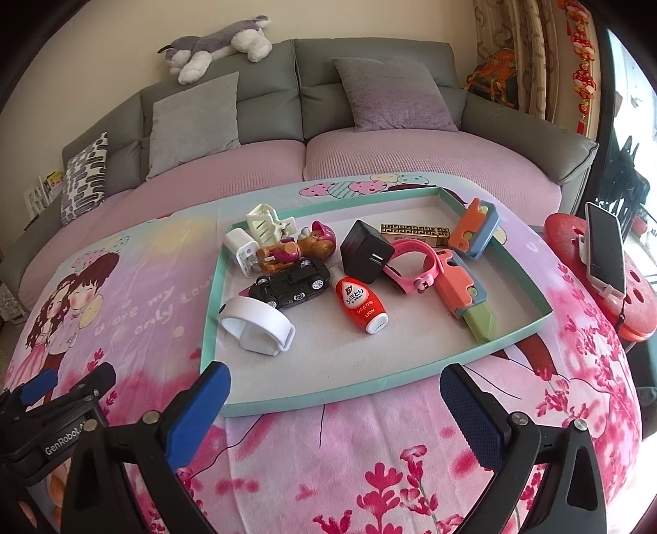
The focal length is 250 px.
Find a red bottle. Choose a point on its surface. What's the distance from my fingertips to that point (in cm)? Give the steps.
Where the fingertips would meet: at (335, 359), depth ≈ 12.9 cm
Red bottle: at (359, 301), depth ≈ 20.4 cm
Ahead = object depth − fingertip depth = 20.4 − 12.9 = 7.5 cm
Right of the fingertips ≈ 2.0 cm
Down from the fingertips ≈ -2.8 cm
Straight-line distance = √(ahead² + right² + down²) = √(7.5² + 2.0² + (-2.8)²) = 8.3 cm
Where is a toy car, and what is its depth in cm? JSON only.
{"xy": [304, 280], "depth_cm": 22.3}
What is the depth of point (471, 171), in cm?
50.8
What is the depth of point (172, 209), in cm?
48.3
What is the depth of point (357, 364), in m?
0.19
